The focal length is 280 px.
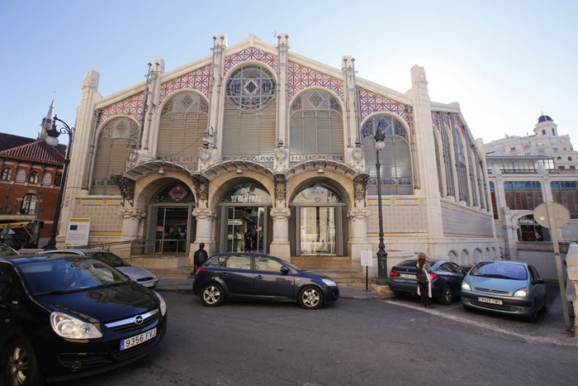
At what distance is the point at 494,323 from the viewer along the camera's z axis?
697 centimetres

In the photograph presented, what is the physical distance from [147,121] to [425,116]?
17.8 m

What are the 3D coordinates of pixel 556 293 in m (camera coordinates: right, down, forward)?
(12.51, 4.70, 13.12)

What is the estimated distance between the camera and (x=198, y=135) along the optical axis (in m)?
18.1

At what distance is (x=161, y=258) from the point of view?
1430 centimetres

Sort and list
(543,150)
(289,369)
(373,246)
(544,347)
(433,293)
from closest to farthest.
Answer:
(289,369)
(544,347)
(433,293)
(373,246)
(543,150)

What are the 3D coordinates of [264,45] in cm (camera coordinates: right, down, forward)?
(-167, -1005, 1922)

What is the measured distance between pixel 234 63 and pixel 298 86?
475 centimetres

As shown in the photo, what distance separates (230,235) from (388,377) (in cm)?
1457

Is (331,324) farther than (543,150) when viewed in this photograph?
No

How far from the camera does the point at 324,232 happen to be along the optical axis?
17406mm

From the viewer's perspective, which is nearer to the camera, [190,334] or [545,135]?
[190,334]

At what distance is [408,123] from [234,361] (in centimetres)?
1749

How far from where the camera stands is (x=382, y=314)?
745 cm

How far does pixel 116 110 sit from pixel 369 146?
1720 cm

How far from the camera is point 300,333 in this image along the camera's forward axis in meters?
5.58

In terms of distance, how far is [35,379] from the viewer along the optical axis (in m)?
3.13

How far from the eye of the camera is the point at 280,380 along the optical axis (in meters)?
3.63

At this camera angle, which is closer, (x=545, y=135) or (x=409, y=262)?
(x=409, y=262)

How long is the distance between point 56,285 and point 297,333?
13.4 feet

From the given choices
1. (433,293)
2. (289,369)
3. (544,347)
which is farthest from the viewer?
(433,293)

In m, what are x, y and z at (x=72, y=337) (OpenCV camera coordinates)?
(-2.53, 1.69, 3.28)

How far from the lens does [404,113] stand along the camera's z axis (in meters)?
18.1
